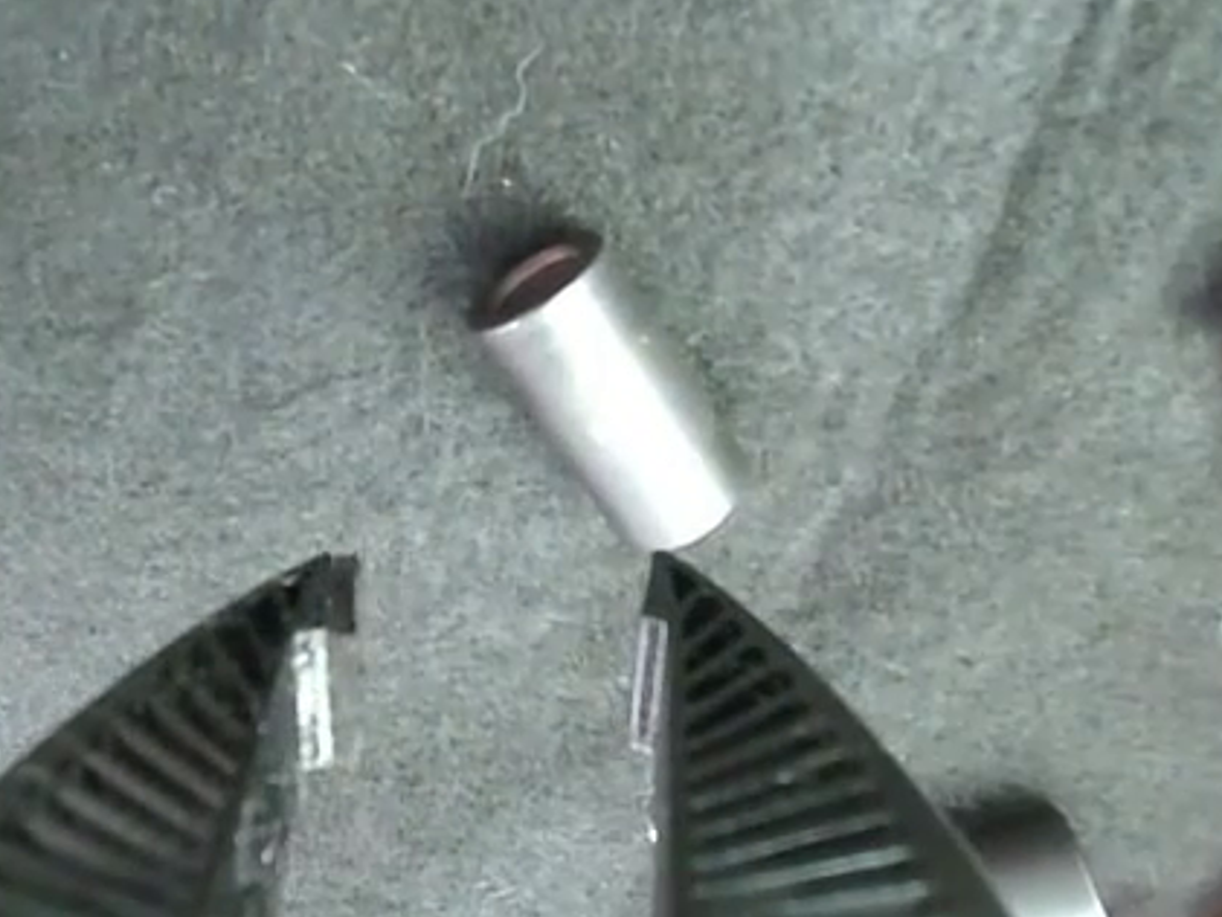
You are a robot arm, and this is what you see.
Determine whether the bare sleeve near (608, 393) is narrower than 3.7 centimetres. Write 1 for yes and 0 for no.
1
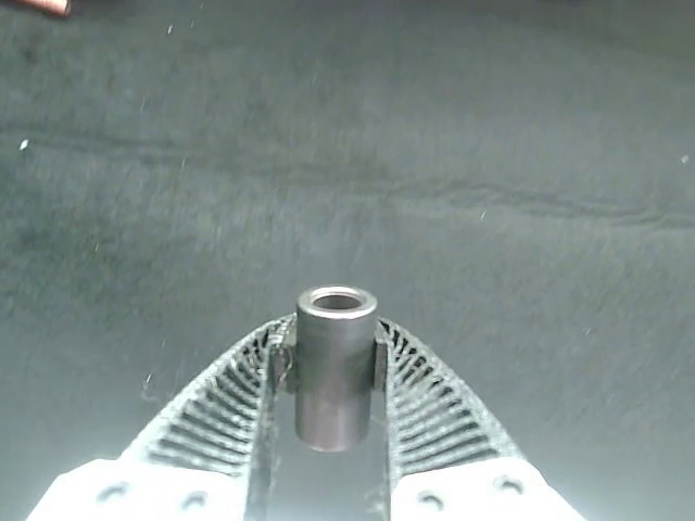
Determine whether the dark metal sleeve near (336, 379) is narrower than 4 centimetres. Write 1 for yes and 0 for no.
1
